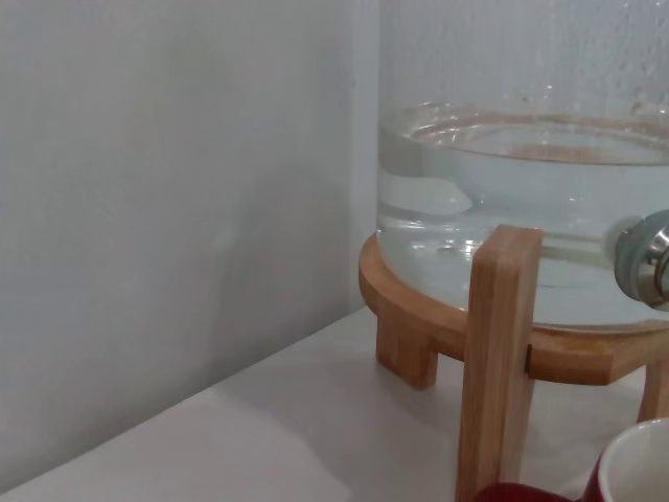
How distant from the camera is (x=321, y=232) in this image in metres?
0.41

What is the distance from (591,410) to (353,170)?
0.20 m

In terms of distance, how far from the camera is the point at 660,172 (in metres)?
0.20

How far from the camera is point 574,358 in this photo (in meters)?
0.21

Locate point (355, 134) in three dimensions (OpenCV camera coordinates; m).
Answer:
(0.018, -0.077, 0.408)

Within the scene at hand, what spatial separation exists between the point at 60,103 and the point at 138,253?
81 millimetres

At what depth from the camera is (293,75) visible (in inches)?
14.01

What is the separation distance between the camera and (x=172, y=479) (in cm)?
29.5

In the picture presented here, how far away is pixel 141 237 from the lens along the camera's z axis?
313 mm

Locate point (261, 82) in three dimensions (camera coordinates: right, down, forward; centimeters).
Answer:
(-3.5, -9.2, 34.1)

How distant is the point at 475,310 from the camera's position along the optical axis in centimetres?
18.8

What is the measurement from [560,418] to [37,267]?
268 millimetres

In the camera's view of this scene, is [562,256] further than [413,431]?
No

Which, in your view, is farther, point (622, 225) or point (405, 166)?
point (405, 166)

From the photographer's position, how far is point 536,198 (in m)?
0.21

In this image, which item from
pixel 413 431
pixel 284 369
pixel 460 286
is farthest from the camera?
pixel 284 369

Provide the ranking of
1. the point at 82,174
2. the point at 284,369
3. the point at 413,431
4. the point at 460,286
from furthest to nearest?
the point at 284,369 → the point at 413,431 → the point at 82,174 → the point at 460,286

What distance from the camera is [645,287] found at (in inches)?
8.00

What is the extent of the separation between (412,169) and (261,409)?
0.564ft

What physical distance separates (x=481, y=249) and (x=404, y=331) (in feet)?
0.20

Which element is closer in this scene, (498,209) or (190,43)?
(498,209)

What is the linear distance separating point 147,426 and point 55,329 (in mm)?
72

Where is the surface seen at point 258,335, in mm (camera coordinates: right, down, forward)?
(-42, 50, 393)
